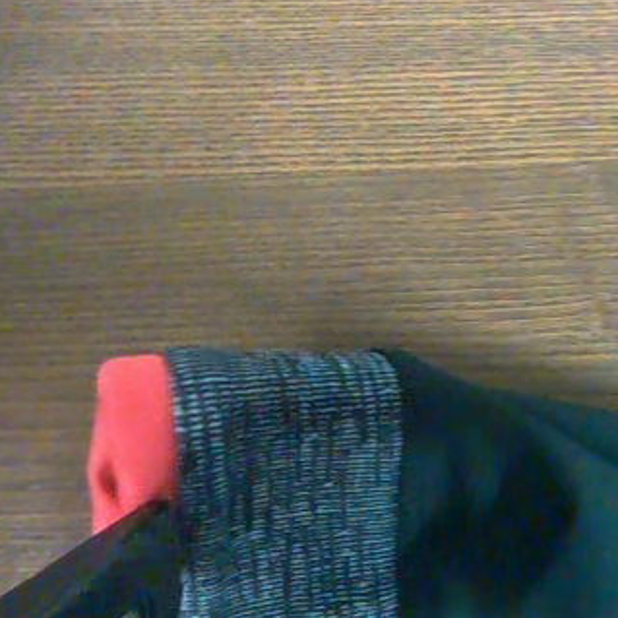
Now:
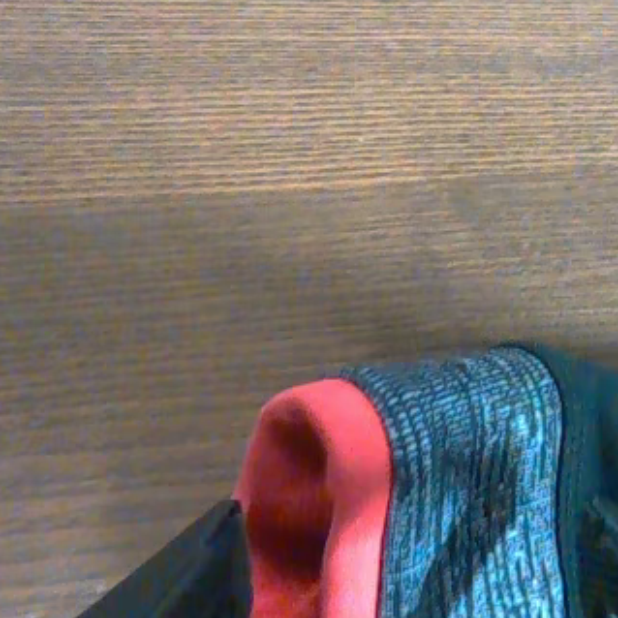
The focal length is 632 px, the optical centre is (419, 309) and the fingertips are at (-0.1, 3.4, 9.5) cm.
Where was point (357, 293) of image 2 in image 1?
[502, 269]
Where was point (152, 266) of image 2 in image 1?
[313, 236]
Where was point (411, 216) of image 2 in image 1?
[559, 196]
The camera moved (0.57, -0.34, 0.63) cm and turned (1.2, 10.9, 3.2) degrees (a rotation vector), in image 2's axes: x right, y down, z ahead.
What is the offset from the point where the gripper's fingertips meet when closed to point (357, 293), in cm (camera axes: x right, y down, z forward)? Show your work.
Same point in image 1: (502, 269)
Lens distortion: small
Without the rotation = (502, 269) rotated by (-1.2, -10.9, -3.2) degrees = (379, 281)
Disparity in x = 379 − 357 = 22 px
Pixels from centre = 379 − 419 = -40 px
Depth = (focal length × move right − pixels from centre × move ahead) ÷ disparity = (632 × 0.57 − (-40) × 0.63) ÷ 22 = (360.24 − (-25.2)) ÷ 22 = 385.44 ÷ 22 = 17.5 cm
Right of the camera = (x − centre x) × depth ÷ focal length = (357 − 419) × 17.5 ÷ 632 = -1.7 cm
Down from the camera = (y − centre y) × depth ÷ focal length = (293 − 309) × 17.5 ÷ 632 = -0.4 cm
Offset = (right, down, depth) − fingertips = (-1.7, -0.4, 17.5) − (-0.1, 3.4, 9.5) = (-1.6, -3.8, 8.0) cm
If I closed now, would that point be between the fingertips? no
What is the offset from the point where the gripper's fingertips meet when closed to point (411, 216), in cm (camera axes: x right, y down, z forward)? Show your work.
Same point in image 1: (559, 196)
Lens distortion: small
Without the rotation = (559, 196) rotated by (-1.2, -10.9, -3.2) degrees = (430, 208)
Disparity in x = 430 − 411 = 19 px
Pixels from centre = 430 − 419 = 11 px
Depth = (focal length × move right − pixels from centre × move ahead) ÷ disparity = (632 × 0.57 − 11 × 0.63) ÷ 19 = (360.24 − 6.93) ÷ 19 = 353.31 ÷ 19 = 18.6 cm
Right of the camera = (x − centre x) × depth ÷ focal length = (411 − 419) × 18.6 ÷ 632 = -0.2 cm
Down from the camera = (y − centre y) × depth ÷ focal length = (216 − 309) × 18.6 ÷ 632 = -2.7 cm
Offset = (right, down, depth) − fingertips = (-0.2, -2.7, 18.6) − (-0.1, 3.4, 9.5) = (-0.1, -6.1, 9.1) cm
If I closed now, would that point be between the fingertips? no
